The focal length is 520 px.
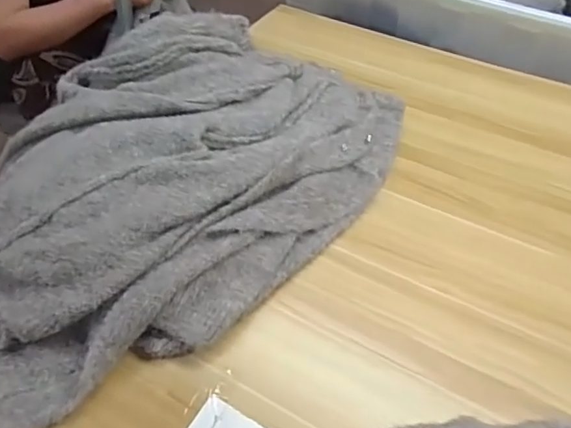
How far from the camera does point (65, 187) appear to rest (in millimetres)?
558

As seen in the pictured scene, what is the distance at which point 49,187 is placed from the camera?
557 mm

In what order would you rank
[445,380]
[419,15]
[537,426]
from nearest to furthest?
[537,426]
[445,380]
[419,15]

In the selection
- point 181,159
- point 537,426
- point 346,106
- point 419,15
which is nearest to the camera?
point 537,426

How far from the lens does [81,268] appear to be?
519 mm

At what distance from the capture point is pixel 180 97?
67.4cm

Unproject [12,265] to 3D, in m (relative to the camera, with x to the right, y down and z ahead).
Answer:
(-0.282, 0.053, 0.525)

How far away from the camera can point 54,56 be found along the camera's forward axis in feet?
3.362

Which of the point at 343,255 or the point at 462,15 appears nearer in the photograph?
the point at 343,255

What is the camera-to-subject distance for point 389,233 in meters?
0.678

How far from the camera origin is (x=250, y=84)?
709 mm

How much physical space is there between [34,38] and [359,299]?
739 millimetres

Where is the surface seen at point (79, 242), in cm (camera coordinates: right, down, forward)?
(-21.3, 3.0, 52.8)

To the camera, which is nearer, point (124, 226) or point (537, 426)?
point (537, 426)

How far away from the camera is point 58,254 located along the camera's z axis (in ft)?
1.707

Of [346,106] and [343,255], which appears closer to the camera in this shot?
[343,255]

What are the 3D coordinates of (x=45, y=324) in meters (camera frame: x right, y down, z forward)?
(-0.235, 0.108, 0.501)

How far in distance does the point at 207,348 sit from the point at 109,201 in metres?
0.188

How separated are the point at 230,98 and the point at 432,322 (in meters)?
0.378

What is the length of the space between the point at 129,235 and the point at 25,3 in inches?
23.71

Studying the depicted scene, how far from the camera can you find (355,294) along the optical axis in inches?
24.09

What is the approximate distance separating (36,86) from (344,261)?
0.771 m

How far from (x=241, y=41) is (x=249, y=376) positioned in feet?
1.628
